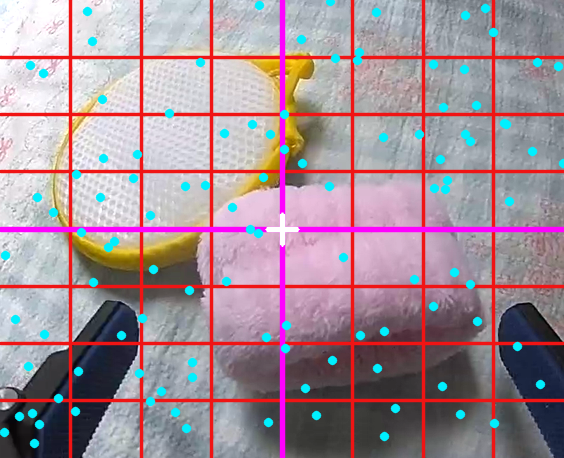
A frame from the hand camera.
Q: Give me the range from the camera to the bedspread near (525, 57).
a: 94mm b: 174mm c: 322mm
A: b: 174mm
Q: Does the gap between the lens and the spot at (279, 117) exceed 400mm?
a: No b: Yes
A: a: No
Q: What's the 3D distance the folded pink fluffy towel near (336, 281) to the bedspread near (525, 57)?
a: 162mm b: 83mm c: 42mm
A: a: 162mm
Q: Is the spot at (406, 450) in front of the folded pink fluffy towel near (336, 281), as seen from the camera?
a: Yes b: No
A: b: No
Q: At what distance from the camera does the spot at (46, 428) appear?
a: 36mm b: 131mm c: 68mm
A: c: 68mm
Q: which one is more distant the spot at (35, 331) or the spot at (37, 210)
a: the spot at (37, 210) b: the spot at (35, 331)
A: a: the spot at (37, 210)
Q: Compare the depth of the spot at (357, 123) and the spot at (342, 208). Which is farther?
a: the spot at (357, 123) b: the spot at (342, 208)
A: a: the spot at (357, 123)
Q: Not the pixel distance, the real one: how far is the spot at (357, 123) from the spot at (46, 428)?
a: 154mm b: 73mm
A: a: 154mm
